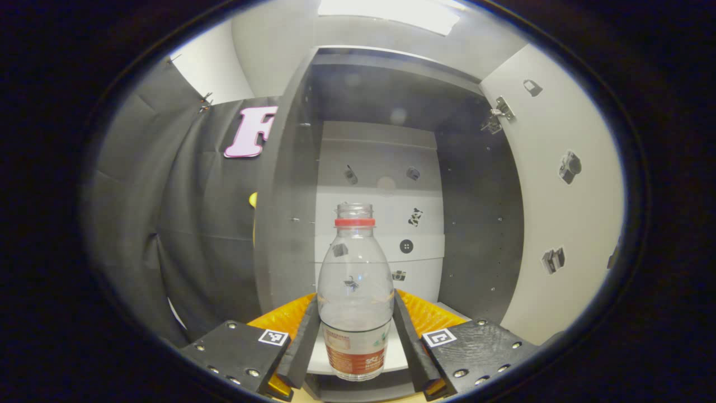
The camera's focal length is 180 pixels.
Work out which of the surface at column 358, row 176 and the open cabinet near column 481, row 224 is closer to the camera. -> the open cabinet near column 481, row 224
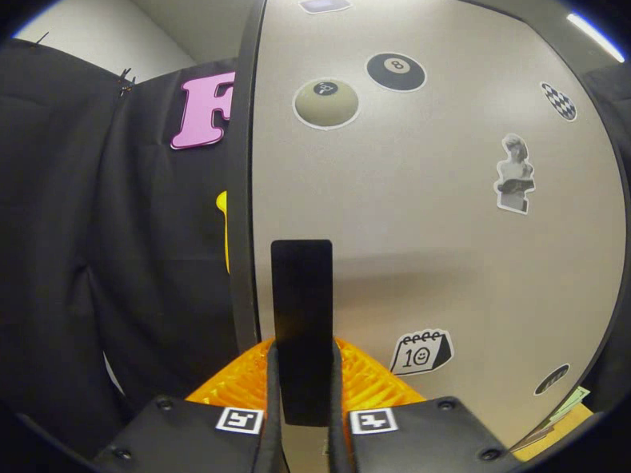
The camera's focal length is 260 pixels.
Work out which of the door near column 433, row 219 and the surface at column 186, row 89 is closer to the camera. -> the door near column 433, row 219
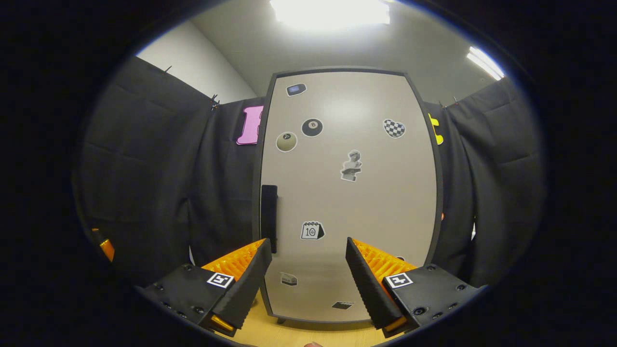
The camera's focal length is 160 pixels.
Work out which of the surface at column 234, row 93 and the surface at column 377, row 73 is closer to the camera. -> the surface at column 377, row 73
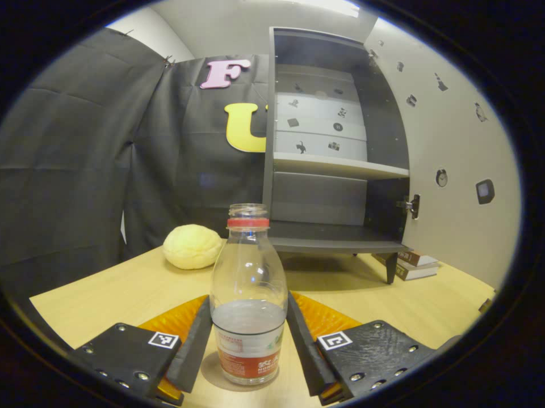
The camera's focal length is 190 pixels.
Work out which of the wooden table near column 114, row 295 and the surface at column 193, row 332 is closer to the camera. -> the surface at column 193, row 332
